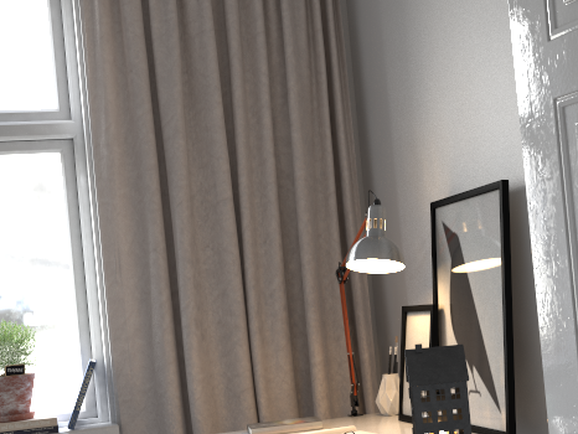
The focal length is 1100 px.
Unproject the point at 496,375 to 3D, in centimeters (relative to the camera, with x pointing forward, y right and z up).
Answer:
(260, 50, -38)

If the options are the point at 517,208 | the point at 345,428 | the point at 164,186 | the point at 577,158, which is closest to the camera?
the point at 577,158

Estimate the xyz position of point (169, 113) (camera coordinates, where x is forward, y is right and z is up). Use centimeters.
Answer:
(355, -37, 32)

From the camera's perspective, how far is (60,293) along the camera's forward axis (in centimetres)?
369

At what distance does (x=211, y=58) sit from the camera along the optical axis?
3605 mm

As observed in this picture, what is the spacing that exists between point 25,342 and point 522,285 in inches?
67.2

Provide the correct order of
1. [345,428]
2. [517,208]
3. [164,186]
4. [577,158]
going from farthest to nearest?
[164,186] → [345,428] → [517,208] → [577,158]

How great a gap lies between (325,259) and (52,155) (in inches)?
37.4

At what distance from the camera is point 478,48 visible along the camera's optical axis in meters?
2.79

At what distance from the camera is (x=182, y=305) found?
137 inches

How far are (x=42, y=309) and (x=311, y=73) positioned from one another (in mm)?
1170

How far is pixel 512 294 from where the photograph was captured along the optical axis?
8.75 ft

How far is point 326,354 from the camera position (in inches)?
141

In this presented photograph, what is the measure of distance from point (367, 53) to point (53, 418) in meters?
1.53

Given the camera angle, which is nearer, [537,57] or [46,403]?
[537,57]

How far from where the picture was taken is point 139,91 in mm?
3553

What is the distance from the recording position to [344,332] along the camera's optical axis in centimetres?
360

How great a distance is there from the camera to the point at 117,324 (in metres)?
3.51

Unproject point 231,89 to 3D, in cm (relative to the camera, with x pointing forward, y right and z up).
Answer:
(365, -18, 41)

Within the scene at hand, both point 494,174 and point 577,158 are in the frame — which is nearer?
point 577,158

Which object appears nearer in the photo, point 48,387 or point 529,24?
point 529,24

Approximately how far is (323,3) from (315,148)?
0.50m

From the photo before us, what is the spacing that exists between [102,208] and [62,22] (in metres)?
0.66
